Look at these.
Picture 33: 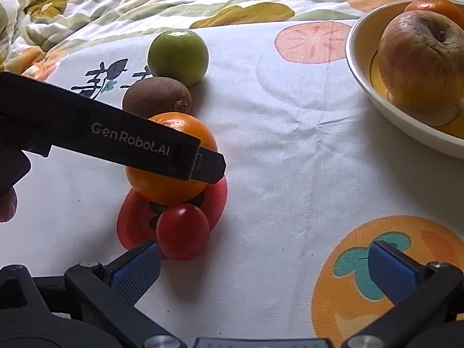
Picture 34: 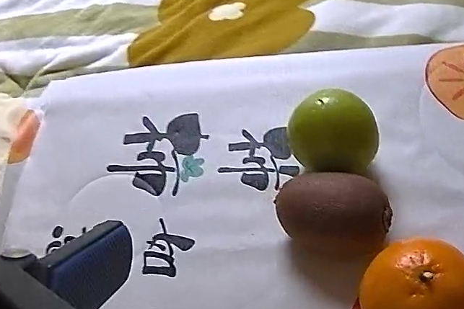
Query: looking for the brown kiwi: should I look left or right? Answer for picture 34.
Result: Right.
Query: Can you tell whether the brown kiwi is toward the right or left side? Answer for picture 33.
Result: Left.
